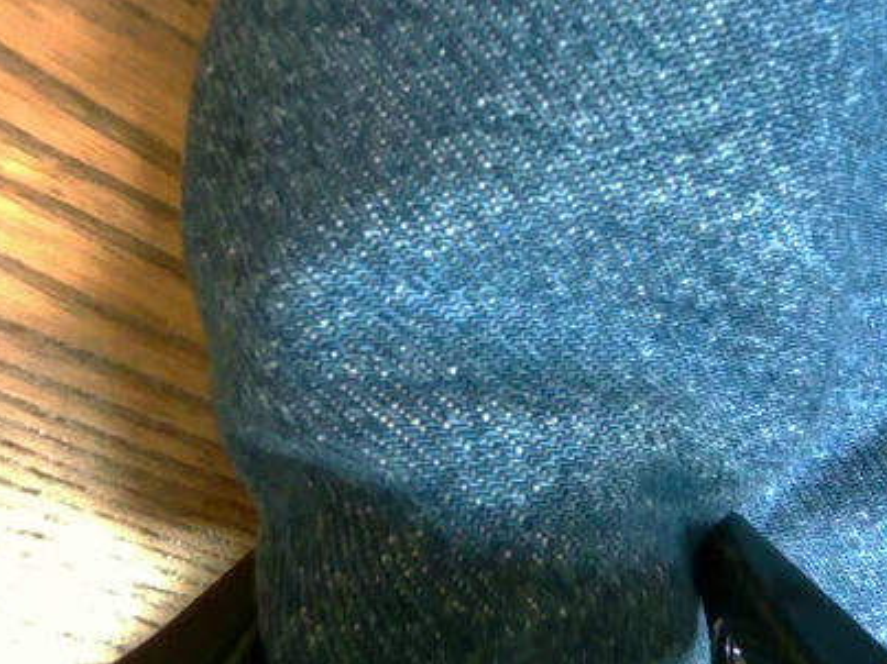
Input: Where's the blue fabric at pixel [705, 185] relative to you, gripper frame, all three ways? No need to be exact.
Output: right by 2 centimetres, up by 5 centimetres, back by 1 centimetre
